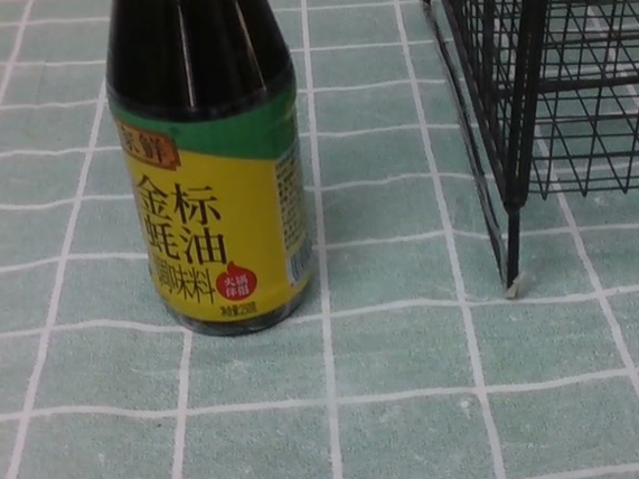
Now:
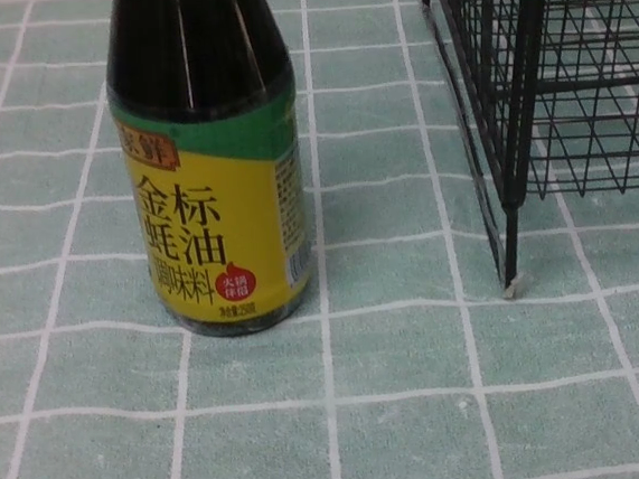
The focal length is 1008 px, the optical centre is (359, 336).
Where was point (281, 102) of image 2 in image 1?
[281, 101]
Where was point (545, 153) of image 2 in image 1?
[547, 153]
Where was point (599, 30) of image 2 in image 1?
[601, 29]
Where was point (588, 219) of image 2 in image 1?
[589, 219]
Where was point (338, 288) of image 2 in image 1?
[339, 287]
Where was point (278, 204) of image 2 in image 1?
[279, 202]
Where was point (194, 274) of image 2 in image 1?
[194, 273]
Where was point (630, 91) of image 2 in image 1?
[632, 90]
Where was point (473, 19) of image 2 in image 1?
[475, 17]
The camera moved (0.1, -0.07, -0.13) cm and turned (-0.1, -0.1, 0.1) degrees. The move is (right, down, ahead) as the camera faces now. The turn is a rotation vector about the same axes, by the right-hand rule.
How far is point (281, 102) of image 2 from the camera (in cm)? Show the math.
Same point in image 1: (281, 101)
Lens distortion: small
With the camera's turn undone = (281, 101) rotated by (0.1, 0.1, -0.1) degrees = (282, 99)
Parallax in y = 99 − 102 = -3 px, too small to triangulate
Estimated depth ≈ 29.8 cm
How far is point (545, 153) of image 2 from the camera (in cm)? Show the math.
Same point in image 1: (547, 153)
Lens distortion: small
With the camera's turn undone = (547, 153) rotated by (0.1, 0.1, -0.1) degrees = (549, 151)
Parallax in x = 549 − 545 = 4 px, too small to triangulate
Estimated depth ≈ 42.4 cm
